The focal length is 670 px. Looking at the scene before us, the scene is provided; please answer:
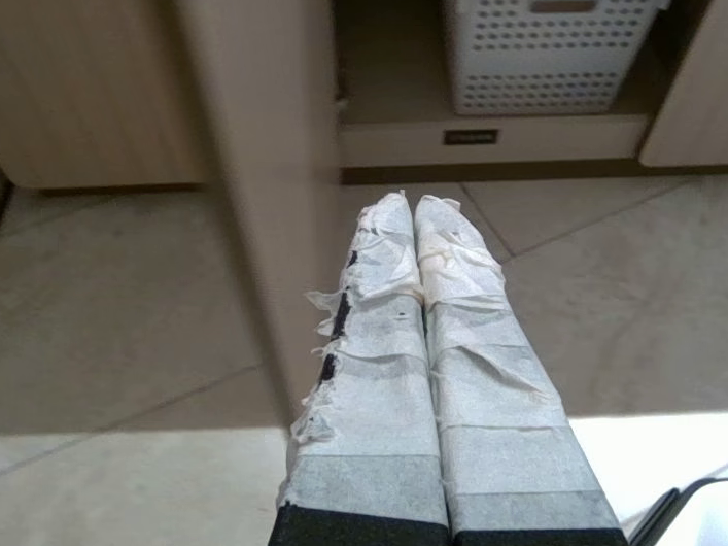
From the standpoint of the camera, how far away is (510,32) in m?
0.81

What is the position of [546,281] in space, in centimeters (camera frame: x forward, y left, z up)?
(87.6, -23.6, -1.1)

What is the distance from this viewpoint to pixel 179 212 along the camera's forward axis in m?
0.94

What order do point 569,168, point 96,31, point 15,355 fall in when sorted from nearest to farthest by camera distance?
point 96,31
point 15,355
point 569,168

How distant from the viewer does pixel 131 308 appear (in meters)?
0.86

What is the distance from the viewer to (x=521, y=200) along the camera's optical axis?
0.95 meters

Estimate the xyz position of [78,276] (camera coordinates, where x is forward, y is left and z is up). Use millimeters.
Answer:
(884, 381, -4)

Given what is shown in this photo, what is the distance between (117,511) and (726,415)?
2.258 ft

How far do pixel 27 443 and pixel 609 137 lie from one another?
821 millimetres

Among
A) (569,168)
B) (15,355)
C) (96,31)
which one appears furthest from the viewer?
(569,168)

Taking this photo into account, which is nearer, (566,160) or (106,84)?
(106,84)

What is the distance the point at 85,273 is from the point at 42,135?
185 millimetres

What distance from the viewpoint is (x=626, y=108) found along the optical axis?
908mm

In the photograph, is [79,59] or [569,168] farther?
[569,168]

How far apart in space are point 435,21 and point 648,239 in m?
0.45

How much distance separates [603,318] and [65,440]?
662 millimetres

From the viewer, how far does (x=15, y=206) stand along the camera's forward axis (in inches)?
37.36

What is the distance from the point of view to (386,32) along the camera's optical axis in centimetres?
101.8

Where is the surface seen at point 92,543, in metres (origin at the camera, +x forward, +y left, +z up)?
(0.700, 0.286, -0.284)

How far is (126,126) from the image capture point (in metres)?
0.82

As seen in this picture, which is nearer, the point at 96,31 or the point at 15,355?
the point at 96,31

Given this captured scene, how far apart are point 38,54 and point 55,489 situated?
1.570 feet

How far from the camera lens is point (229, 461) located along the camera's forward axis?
751mm
